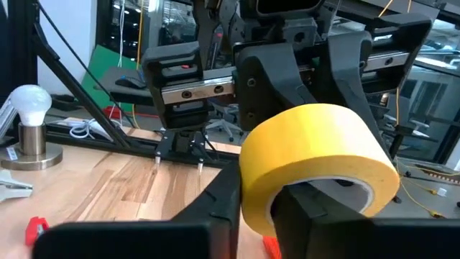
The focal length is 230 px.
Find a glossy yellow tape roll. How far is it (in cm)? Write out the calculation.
Pixel: (313, 144)
Edges: (242, 179), (383, 151)
Apparent size = √((383 - 242)² + (179 - 151)²) = 144 px
Actual size ≈ 5.0 cm
Distance = focal length · actual size / apparent size = 230 · 5.0 / 144 = 8.0 cm
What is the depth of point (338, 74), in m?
0.138
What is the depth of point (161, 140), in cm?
65.5
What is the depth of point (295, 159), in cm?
7.3
